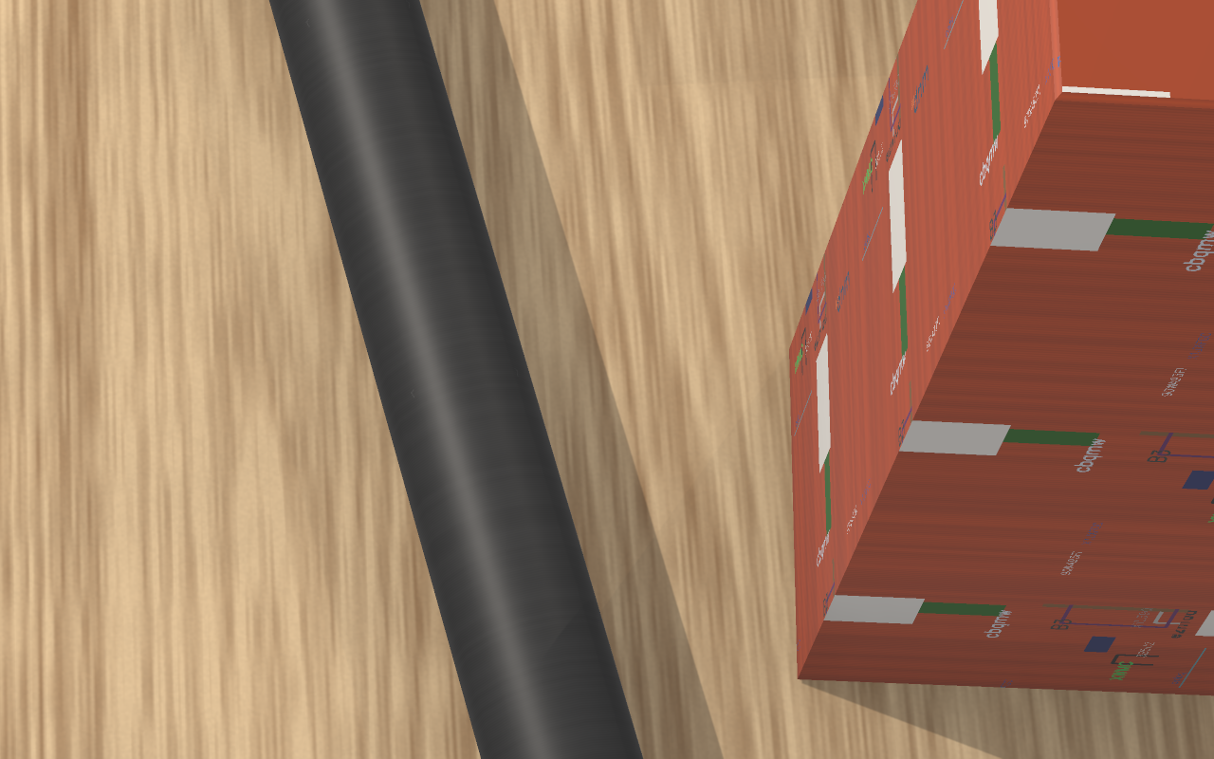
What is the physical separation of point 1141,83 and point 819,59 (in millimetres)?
229

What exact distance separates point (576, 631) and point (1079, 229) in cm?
14.8

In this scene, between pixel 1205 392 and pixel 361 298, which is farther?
pixel 361 298

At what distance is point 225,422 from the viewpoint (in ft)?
2.299

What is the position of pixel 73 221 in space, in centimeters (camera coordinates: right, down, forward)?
(-9.0, -2.6, 71.3)

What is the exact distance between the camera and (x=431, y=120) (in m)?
0.702

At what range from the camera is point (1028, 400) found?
59.5 centimetres

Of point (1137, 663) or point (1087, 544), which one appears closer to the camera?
point (1087, 544)

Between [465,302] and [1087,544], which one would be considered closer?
[1087,544]

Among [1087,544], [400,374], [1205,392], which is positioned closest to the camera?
[1205,392]

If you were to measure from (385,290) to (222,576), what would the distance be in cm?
5.3

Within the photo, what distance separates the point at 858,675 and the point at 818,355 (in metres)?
0.053

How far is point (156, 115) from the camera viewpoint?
723 mm

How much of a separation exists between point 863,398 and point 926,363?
5.0 centimetres

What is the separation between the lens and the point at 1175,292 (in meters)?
0.564

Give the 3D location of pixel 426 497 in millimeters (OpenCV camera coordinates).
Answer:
(-29, 19, 678)

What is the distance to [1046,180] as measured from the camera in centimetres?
53.5

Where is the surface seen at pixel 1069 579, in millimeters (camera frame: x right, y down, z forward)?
(71, 31, 654)

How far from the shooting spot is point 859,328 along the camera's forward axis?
0.648 metres

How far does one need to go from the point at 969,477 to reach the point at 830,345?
6.2 cm

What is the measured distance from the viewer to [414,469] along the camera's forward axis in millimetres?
681

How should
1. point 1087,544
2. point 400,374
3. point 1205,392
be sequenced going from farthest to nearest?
point 400,374 > point 1087,544 > point 1205,392

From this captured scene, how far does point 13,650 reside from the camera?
2.229 ft
